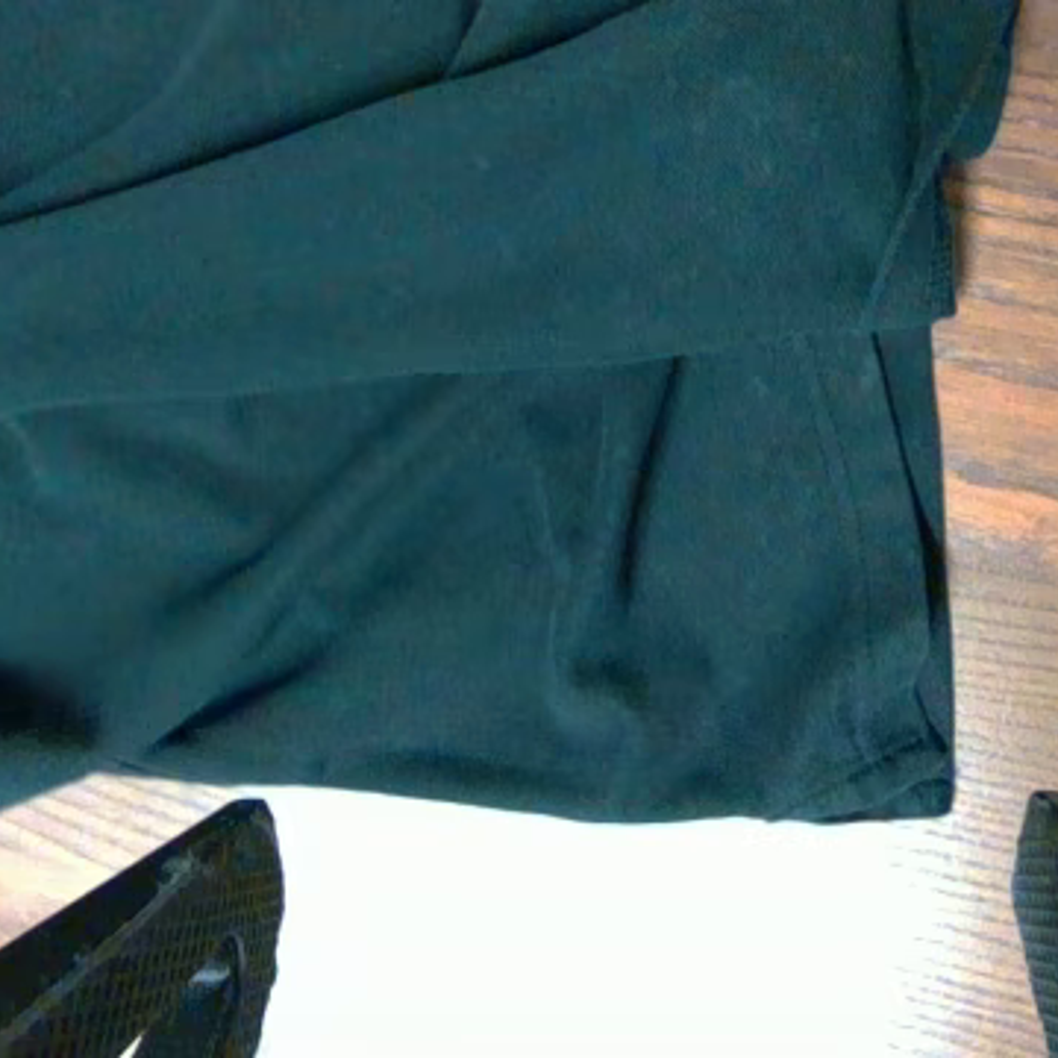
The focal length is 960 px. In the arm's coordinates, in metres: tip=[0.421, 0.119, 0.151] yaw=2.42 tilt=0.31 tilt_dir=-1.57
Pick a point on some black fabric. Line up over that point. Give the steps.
Black fabric: at (327, 415)
Where the gripper would land: (771, 542)
Error right in the image ~ -0.125 m
Error up in the image ~ 0.030 m
Image right, in the arm's axes = (cos(yaw), sin(yaw)) = (cos(2.42), sin(2.42)) = (-0.751, 0.661)
Image up, in the arm's axes = (-sin(yaw), cos(yaw)) = (-0.661, -0.751)
Move = error right * image right + error up * image up = -0.125 * (-0.751, 0.661) + 0.030 * (-0.661, -0.751) = (0.074, -0.105) m
Target = tip + move = (0.421, 0.119) + (0.074, -0.105) = (0.495, 0.014) m
Distance to move = sqrt(0.074**2 + (-0.105)**2) = 0.128 m
Lined up to begin with (within 0.02 m)? 0.128 >= 0.02, so no
